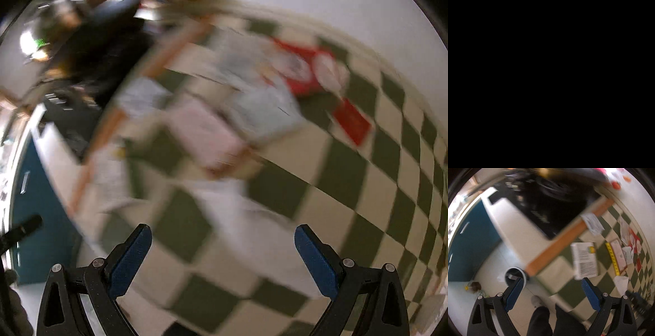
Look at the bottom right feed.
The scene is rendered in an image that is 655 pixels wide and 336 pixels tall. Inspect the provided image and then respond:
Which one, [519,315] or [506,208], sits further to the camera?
[519,315]

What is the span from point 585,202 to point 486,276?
1455 millimetres

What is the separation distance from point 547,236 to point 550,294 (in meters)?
0.17

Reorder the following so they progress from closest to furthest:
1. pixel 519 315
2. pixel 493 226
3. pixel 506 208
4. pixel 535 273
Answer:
1. pixel 535 273
2. pixel 506 208
3. pixel 493 226
4. pixel 519 315

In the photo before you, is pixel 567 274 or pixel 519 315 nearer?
pixel 567 274

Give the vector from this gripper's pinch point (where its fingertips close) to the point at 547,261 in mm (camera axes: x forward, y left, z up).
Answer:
(82, 12, 19)

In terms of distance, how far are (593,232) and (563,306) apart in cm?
24.8

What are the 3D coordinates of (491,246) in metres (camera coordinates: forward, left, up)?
(0.905, 0.880, 0.128)

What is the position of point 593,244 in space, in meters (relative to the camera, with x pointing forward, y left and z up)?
(0.213, -0.128, 0.033)

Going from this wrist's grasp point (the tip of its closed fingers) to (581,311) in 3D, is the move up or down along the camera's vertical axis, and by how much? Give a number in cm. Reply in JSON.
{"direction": "down", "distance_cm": 14.2}

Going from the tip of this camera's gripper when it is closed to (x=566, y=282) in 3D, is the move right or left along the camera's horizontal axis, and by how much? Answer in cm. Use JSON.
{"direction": "right", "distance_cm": 4.2}

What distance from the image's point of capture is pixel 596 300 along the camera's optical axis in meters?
0.06

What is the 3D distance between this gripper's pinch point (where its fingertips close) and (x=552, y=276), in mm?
80

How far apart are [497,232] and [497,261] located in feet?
1.37

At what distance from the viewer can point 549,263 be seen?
0.696 ft

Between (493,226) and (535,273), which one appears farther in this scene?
(493,226)

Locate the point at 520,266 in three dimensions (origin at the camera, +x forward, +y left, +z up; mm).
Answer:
(949, 402, -142)

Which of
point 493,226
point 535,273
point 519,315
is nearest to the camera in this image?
point 535,273

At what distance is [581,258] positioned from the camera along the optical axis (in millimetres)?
201

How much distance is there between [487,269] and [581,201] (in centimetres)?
138.9

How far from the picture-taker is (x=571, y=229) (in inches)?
8.99

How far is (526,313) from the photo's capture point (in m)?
0.82

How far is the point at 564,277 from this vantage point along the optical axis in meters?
0.21

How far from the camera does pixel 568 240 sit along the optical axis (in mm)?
223

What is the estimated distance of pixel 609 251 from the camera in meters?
0.21

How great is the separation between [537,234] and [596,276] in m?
0.22

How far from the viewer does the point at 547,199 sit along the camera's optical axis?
0.826 ft
